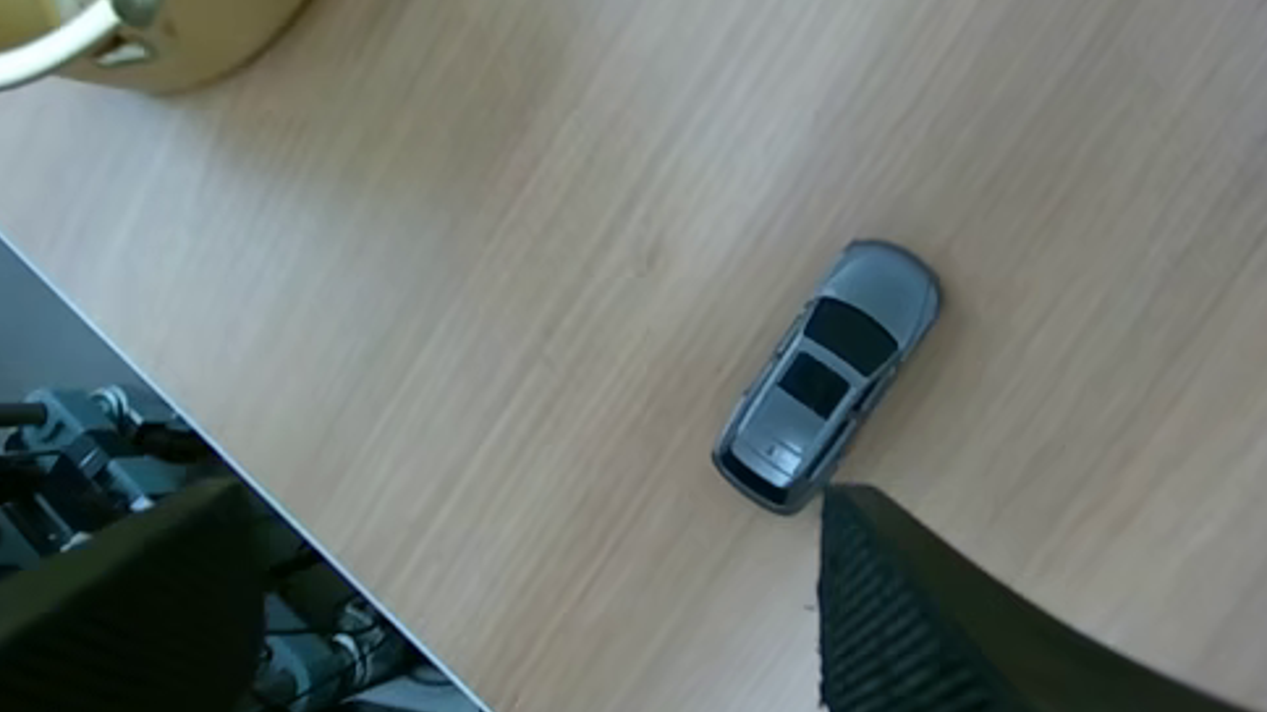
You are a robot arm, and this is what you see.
Question: How big is the car along its longest side?
Answer: Physically, the car is about 66 mm in length.

Question: Camera distance of the car?
Answer: The car is at a depth of 229 mm.

Question: I'm curious how wide the car is.
Answer: The car is approximately 25 mm in width.

